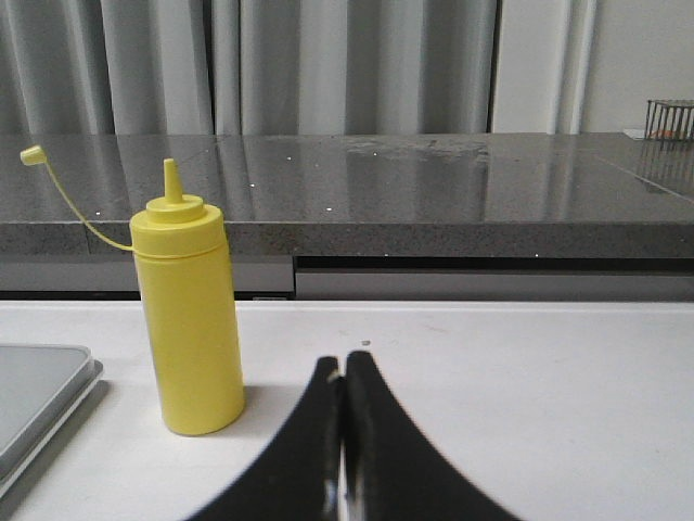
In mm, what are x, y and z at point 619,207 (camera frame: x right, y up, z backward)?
(313, 45, -610)

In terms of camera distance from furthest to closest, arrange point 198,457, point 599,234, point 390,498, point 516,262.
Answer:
point 516,262, point 599,234, point 198,457, point 390,498

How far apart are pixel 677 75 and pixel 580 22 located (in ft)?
0.754

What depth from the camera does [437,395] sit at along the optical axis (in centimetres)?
44.4

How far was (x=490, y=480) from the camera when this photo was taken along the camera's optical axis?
359 mm

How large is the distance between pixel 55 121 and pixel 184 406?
1043 mm

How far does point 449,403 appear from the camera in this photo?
435 millimetres

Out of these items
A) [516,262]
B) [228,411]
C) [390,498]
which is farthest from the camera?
[516,262]

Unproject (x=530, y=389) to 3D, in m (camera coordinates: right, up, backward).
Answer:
(0.157, -0.118, -0.450)

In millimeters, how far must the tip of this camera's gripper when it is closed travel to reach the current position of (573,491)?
301

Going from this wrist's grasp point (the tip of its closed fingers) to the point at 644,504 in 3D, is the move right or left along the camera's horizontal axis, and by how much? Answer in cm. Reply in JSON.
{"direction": "right", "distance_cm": 18.6}

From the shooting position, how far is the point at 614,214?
584 millimetres

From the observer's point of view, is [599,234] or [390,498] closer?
[390,498]

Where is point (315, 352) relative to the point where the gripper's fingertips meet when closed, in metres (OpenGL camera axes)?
(-0.030, -0.067, -0.393)

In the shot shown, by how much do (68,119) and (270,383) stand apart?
101.3cm

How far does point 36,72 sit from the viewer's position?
115.1 cm

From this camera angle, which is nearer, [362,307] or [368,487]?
[368,487]

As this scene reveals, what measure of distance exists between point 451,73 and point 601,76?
0.297 m

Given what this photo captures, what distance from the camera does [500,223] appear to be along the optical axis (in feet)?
1.856

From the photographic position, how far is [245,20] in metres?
1.095

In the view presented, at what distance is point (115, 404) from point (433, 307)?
12.96 inches

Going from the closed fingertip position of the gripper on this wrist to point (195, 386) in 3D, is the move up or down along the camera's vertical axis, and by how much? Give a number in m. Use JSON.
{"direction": "down", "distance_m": 0.068}

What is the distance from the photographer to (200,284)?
1.175ft

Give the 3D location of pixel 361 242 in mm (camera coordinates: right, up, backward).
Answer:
(20, 6, -578)

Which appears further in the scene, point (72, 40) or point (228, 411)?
point (72, 40)

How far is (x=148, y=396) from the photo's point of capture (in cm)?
44.8

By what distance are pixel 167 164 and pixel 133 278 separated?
310 millimetres
